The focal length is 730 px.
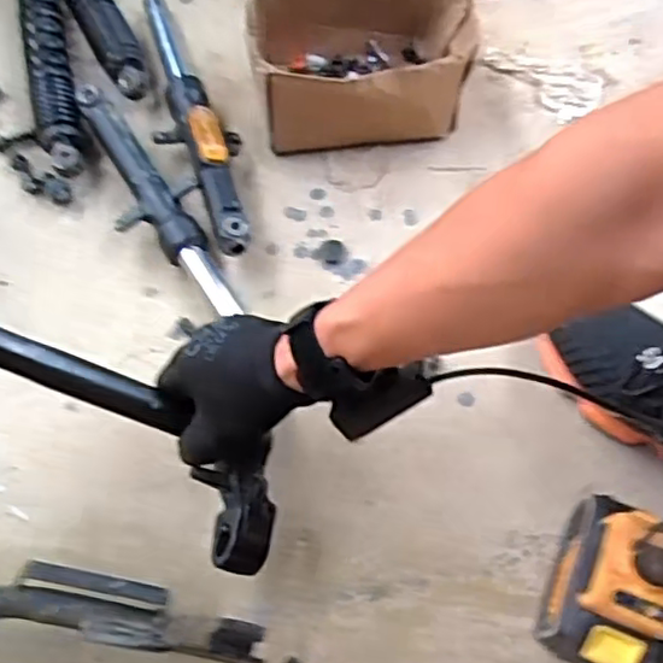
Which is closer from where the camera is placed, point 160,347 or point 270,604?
point 270,604

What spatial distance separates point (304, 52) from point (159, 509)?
0.523 m

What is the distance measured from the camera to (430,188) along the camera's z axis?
2.458 feet

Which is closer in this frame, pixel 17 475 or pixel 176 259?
pixel 17 475

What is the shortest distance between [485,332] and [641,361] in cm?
25.4

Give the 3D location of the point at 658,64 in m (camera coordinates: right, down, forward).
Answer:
(0.350, -0.284, 0.829)

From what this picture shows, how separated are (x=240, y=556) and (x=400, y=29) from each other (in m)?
0.583

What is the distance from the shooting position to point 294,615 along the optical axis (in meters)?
0.560

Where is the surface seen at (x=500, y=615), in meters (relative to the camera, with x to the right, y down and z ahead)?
(0.134, 0.224, 0.567)

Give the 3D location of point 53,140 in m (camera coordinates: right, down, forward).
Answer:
(-0.275, -0.187, 0.736)

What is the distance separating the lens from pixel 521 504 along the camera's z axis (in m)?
0.608

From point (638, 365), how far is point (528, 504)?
14.2 cm

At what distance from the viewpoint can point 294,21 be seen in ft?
2.634

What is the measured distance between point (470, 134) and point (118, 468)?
485 mm

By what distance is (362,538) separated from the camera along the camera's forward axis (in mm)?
591

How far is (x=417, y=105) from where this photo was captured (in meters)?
0.724

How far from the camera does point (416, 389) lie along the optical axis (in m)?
0.468

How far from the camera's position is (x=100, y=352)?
659mm

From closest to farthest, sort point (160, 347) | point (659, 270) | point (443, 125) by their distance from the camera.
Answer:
point (659, 270), point (160, 347), point (443, 125)

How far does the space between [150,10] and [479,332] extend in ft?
2.055

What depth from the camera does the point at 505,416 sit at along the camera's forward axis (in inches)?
25.09

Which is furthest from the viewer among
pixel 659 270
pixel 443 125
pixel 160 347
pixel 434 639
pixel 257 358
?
pixel 443 125

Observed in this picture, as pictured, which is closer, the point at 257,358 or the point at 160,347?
the point at 257,358
